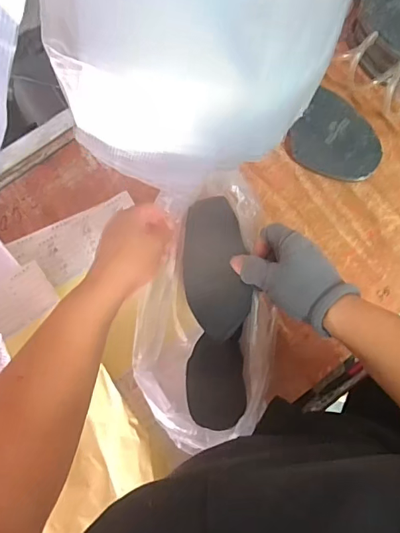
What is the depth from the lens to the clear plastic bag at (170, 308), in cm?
46.7
